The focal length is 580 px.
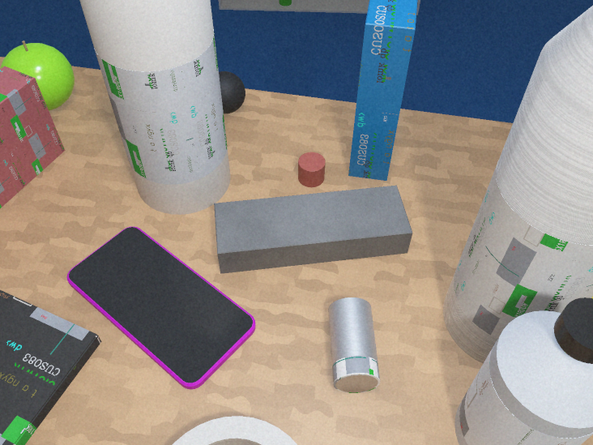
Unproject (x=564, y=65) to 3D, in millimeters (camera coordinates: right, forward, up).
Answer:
(124, 269, 73)

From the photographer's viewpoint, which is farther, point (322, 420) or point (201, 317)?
point (201, 317)

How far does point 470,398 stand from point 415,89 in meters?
1.610

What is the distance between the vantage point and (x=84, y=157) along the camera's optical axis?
0.569 metres

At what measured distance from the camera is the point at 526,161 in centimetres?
30.4

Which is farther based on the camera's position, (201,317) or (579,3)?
(579,3)

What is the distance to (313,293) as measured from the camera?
473 mm

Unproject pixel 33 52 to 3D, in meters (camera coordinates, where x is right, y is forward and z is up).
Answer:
(-0.257, 0.571, 0.166)

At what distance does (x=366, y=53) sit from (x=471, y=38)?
5.815ft

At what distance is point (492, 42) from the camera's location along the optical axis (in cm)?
203.2

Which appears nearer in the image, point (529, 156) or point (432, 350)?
point (529, 156)

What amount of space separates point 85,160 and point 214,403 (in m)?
0.284

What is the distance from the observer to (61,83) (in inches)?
22.88

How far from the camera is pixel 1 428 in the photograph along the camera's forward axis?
392 mm

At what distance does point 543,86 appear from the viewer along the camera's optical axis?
0.279 m

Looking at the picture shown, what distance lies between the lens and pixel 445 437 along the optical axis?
40.1 cm

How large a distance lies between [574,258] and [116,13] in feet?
1.030
